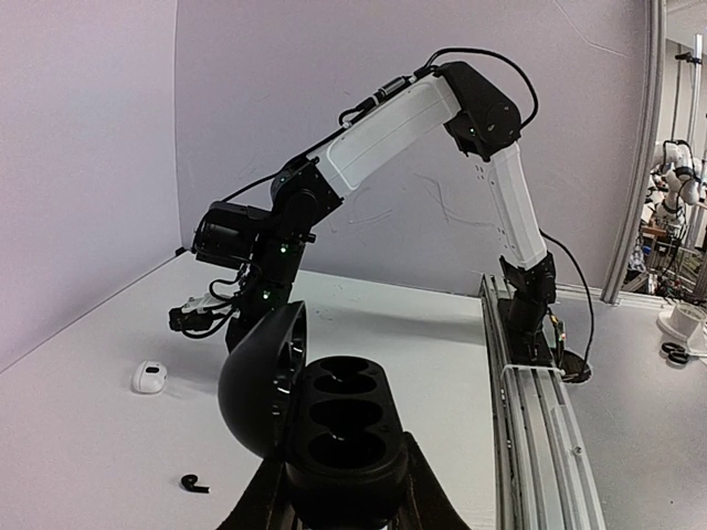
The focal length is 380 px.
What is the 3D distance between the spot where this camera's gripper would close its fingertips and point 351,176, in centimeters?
33.1

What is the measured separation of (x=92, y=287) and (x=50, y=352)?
19.2cm

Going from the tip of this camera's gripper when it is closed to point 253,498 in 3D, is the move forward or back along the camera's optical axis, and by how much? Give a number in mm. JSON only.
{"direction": "back", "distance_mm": 33}

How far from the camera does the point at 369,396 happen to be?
86 mm

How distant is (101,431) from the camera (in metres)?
0.359

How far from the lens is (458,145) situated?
18.37 inches

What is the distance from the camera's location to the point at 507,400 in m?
0.452

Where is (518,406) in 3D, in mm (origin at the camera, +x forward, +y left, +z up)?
(432, -231, -195)

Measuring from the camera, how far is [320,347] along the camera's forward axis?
566 millimetres

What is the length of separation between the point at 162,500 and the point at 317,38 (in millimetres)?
799

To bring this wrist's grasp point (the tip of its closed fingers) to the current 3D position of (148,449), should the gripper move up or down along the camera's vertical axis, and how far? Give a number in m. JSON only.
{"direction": "down", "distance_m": 0.164}

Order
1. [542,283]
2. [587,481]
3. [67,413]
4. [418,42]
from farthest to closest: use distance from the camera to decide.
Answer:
1. [418,42]
2. [542,283]
3. [67,413]
4. [587,481]

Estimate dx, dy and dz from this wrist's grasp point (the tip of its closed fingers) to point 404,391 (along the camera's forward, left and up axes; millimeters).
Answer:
(386, -83, -125)

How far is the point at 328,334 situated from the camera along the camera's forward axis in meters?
0.603

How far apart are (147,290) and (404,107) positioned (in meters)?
0.604

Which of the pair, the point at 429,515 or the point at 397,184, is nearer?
the point at 429,515

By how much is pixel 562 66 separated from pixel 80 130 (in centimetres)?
91.5

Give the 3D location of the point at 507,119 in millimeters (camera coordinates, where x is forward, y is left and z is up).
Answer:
(391, -192, 162)

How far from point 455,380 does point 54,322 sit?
0.691 m

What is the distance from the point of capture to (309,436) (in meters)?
0.070

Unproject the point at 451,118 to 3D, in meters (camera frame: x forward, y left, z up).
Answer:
(0.394, -0.122, 0.158)

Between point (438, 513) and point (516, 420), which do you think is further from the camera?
point (516, 420)

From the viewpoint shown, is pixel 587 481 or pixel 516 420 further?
pixel 516 420

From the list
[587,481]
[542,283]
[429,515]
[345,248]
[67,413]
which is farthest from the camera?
[345,248]

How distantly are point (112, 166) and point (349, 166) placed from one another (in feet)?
1.783

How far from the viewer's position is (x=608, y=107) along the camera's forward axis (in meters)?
0.579

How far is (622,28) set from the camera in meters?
0.508
